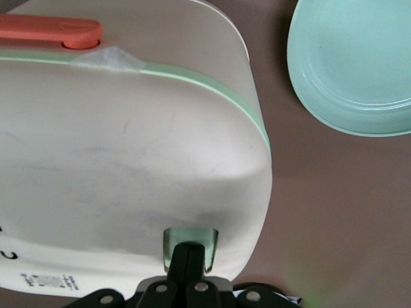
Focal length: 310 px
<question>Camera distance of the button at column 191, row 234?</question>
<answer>Its depth is about 14.7 cm.</answer>
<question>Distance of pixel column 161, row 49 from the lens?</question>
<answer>The depth is 14.3 cm.</answer>
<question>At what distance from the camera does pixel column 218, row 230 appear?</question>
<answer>Depth: 14.6 cm.</answer>
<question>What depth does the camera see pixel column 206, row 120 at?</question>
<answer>Depth: 12.4 cm.</answer>
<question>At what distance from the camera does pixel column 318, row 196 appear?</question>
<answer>Roughly 40.0 cm from the viewpoint.</answer>
